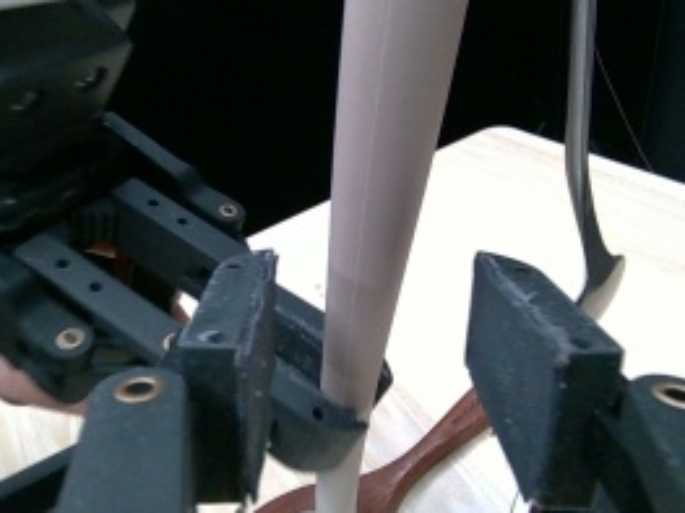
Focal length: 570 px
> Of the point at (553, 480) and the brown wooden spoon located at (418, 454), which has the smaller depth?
point at (553, 480)
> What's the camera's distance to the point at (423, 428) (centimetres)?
34.0
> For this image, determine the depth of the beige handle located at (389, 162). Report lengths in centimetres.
8.0
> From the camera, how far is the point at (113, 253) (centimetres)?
17.6
